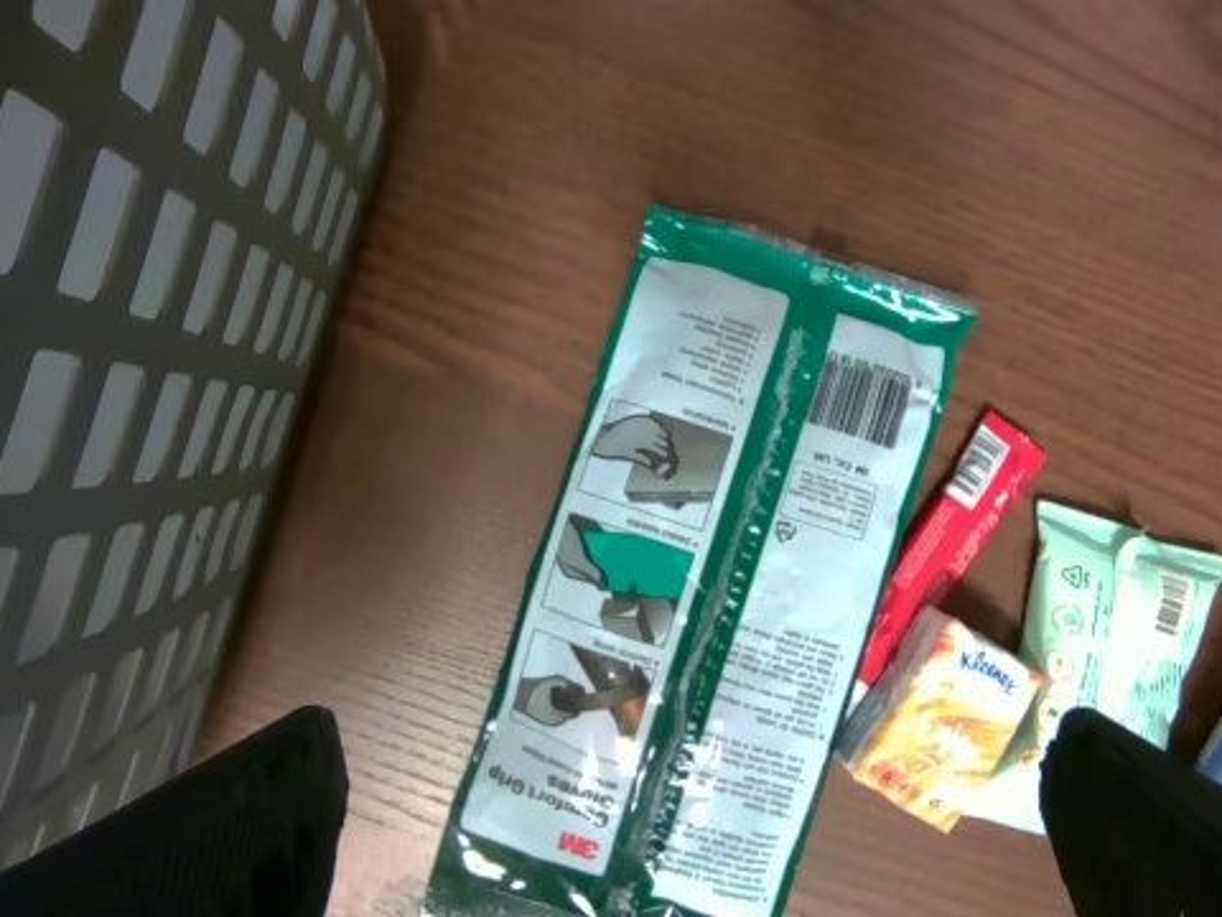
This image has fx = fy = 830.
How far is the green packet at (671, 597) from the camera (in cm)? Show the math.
Physical span: about 13.2 cm
Edge pixels: (537, 554), (859, 659)
Span in the image = sqrt((859 - 537)^2 + (659 - 554)^2) = 339 px
Distance = focal length * physical span / span in the image = 830 * 13.2 / 339 = 32.3 cm
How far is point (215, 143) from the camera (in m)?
0.174
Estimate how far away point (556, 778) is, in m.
0.320
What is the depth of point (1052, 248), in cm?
35.6
